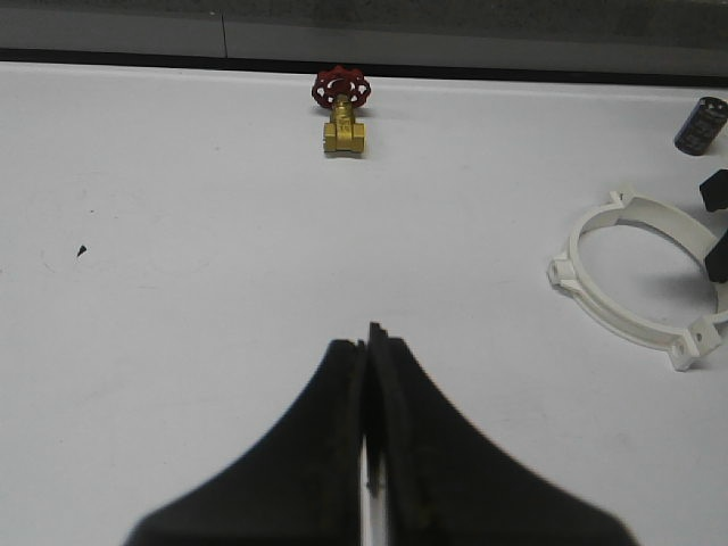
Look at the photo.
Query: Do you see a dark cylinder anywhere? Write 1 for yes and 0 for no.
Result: 1
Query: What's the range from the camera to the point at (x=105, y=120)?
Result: Maybe 48.3 cm.
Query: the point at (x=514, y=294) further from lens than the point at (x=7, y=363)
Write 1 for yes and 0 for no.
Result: 1
